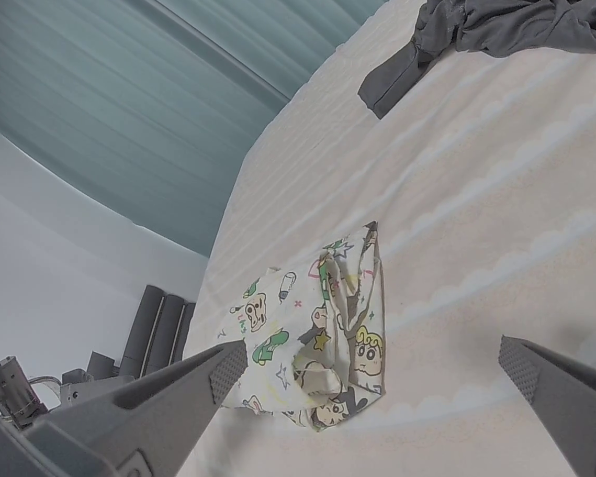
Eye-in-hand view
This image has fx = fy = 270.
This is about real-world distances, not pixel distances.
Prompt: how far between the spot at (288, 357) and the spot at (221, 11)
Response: Roughly 1620 millimeters in a straight line.

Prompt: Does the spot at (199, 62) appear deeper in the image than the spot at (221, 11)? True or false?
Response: True.

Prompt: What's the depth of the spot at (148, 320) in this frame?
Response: Around 1994 millimeters.

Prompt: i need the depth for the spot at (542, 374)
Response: Somewhere near 54 millimeters.

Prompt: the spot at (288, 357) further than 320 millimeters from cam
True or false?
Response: False.

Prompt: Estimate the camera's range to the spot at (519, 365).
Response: Roughly 67 millimeters from the viewpoint.

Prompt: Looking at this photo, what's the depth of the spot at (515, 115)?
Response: Close to 180 millimeters.

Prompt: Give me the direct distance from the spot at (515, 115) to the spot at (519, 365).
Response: approx 231 millimeters

